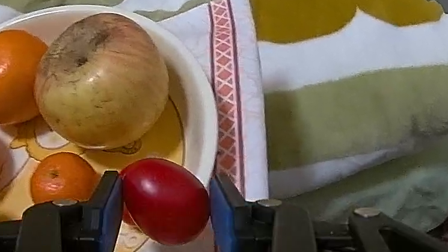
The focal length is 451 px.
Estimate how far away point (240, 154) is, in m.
0.23
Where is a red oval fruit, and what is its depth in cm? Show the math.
Position in the image: (166, 200)
Edges: (129, 165), (199, 234)
Apparent size = √((199 − 129)² + (234 − 165)²) = 98 px
Physical size ≈ 3.1 cm
Distance = focal length × physical size / apparent size = 451 × 3.1 / 98 = 14.3 cm
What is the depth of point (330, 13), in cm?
41.0
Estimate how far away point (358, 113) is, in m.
0.38
